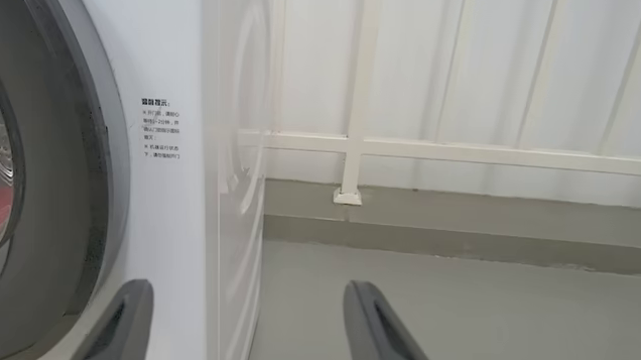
Find the depth of the white railing @ 494,154. Measure in mm. No need to be exact. Answer: 1195 mm
Find the depth of the spot at pixel 585,235. Measure in mm. No need to be exact. Answer: 1193 mm
Find the depth of the spot at pixel 126,0. Measure in mm. No need to be exact. Answer: 331 mm
Find the depth of the spot at pixel 621,44. Measure in mm. No need to be exact. Answer: 1217 mm
Find the depth of the spot at pixel 350,51. Measure in mm. No need to be exact. Answer: 1185 mm
Find the depth of the spot at pixel 527,227. Measure in mm. No need to be exact. Answer: 1210 mm
camera to the spot at pixel 18,190 distance pls
Measure in mm. No need to be exact. Answer: 357 mm
